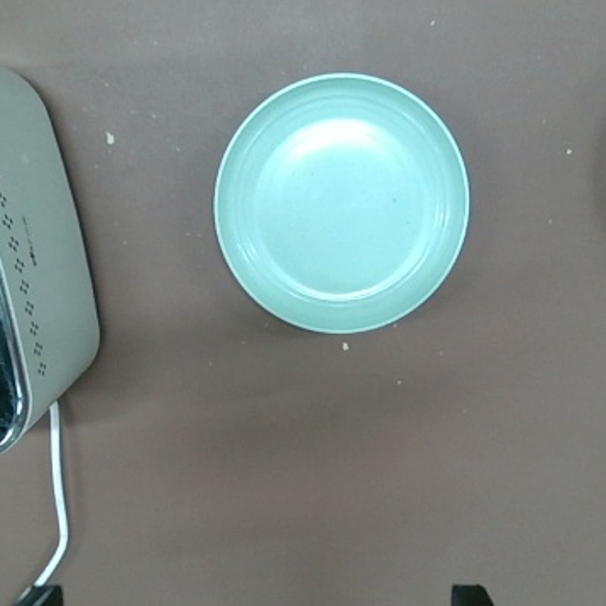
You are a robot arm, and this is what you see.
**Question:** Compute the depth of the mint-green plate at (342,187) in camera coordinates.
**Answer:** Roughly 20.6 inches

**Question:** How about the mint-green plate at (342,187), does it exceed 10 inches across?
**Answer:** No

